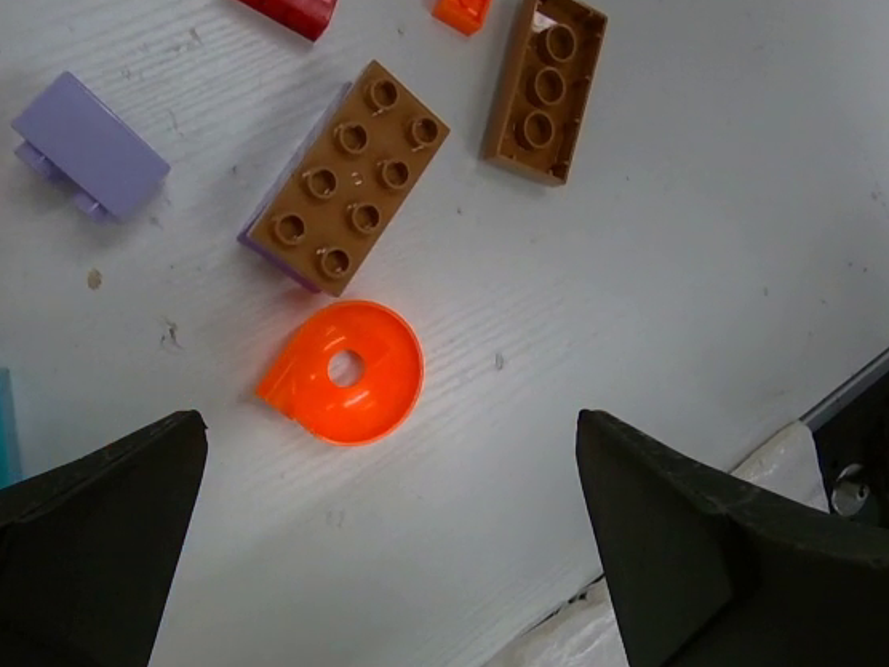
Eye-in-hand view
Pulling the lilac brick near (90, 143) to centre it in the picture: is the trailing edge its left or right side?

left

To widen the gap between the brown eight-stud brick near (347, 175) and the lilac brick near (90, 143) by nudging only the lilac brick near (90, 143), which side of the lilac brick near (90, 143) do you touch, right or left, in the camera's view?

right

